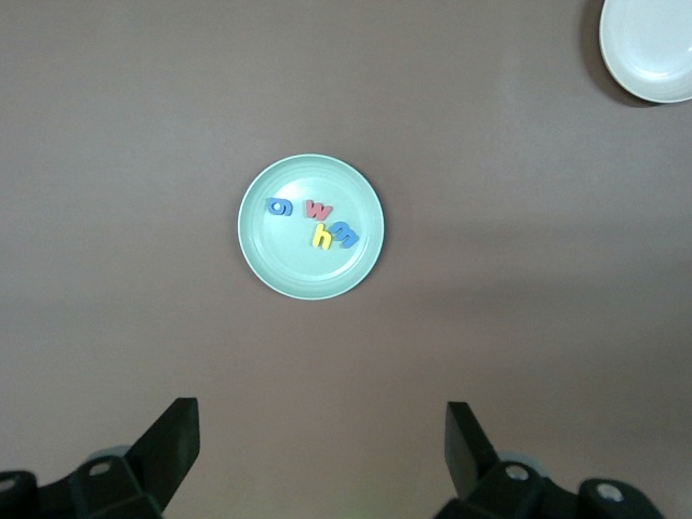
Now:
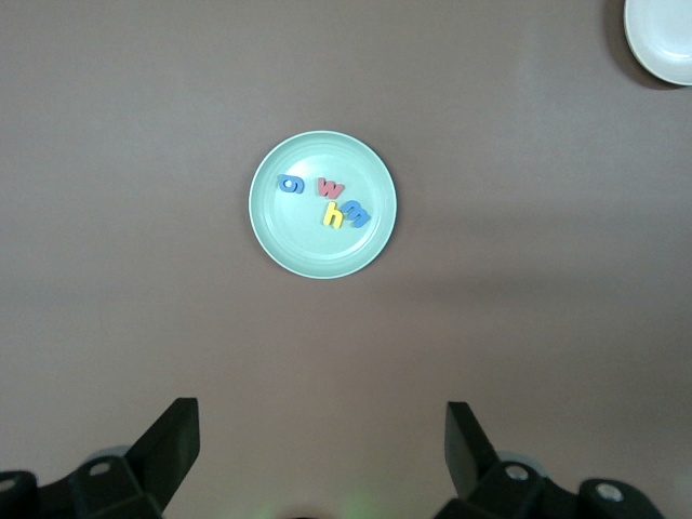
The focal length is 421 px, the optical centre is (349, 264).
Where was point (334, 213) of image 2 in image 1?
[323, 234]
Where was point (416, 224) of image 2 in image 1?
[405, 243]
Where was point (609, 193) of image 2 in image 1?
[594, 208]
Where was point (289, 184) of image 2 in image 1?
[277, 207]
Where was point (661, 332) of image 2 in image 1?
[653, 345]
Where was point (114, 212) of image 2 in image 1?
[104, 238]
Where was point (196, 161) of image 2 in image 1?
[185, 186]
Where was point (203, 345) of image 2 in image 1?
[195, 369]
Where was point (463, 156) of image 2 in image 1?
[448, 175]
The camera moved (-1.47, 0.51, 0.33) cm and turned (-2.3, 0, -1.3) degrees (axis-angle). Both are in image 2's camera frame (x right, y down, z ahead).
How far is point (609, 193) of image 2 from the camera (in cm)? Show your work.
Match in image 1: (594, 208)
Lens distortion: small
With the camera's turn undone = (594, 208) rotated by (2.3, 0, 1.3) degrees = (597, 196)
Disparity in x = 597 - 609 = -12 px
Pixels from centre = 597 - 349 = 248 px
Depth = (focal length · move right - pixels from centre · move ahead) / disparity = (421 · (-1.47) - 248 · 0.33) / (-12) = (-618.87 - 81.84) / (-12) = -700.71 / (-12) = 58.4 cm
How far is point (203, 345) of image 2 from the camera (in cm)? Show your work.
Match in image 1: (195, 369)
Lens distortion: small
With the camera's turn undone = (195, 369) rotated by (2.3, 0, 1.3) degrees = (194, 348)
Disparity in x = 194 - 203 = -9 px, too small to triangulate
Estimated depth ≈ 63.4 cm
